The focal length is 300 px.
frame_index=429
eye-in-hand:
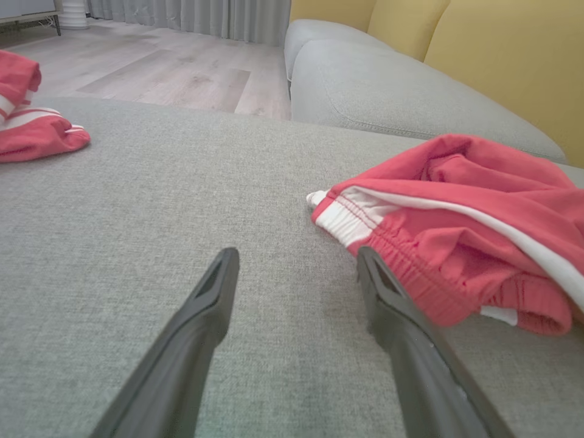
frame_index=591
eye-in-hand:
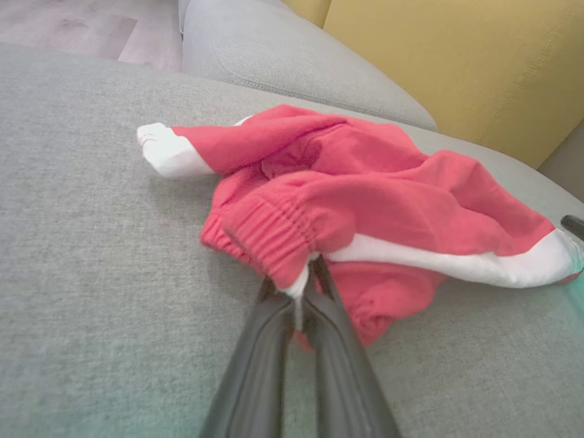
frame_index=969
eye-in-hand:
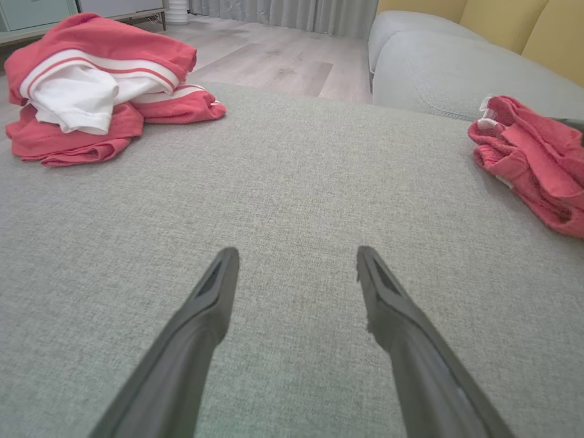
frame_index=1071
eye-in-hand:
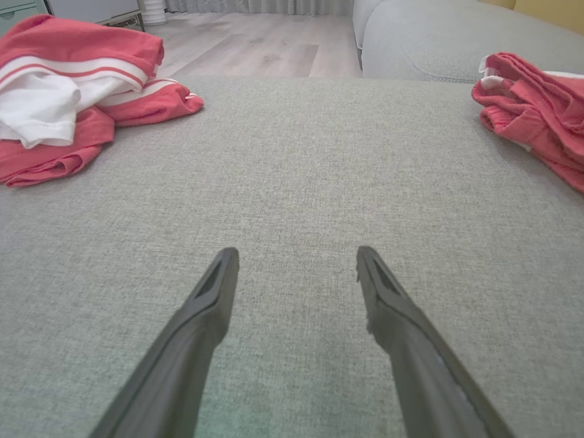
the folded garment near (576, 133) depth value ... 17 centimeters
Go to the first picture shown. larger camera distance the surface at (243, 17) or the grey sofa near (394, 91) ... The surface at (243, 17)
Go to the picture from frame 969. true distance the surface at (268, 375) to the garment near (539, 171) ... 22 centimeters
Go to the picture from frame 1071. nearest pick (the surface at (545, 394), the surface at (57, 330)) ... The surface at (545, 394)
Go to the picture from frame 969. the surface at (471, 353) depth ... 14 centimeters
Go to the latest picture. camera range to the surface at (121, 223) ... 17 centimeters
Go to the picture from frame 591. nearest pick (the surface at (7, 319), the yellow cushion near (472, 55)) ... The surface at (7, 319)
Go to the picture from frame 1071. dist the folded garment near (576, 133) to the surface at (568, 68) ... 51 centimeters
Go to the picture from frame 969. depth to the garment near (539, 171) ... 20 centimeters
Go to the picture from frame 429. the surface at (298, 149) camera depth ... 28 centimeters
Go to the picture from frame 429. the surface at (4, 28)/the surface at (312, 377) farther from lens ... The surface at (4, 28)
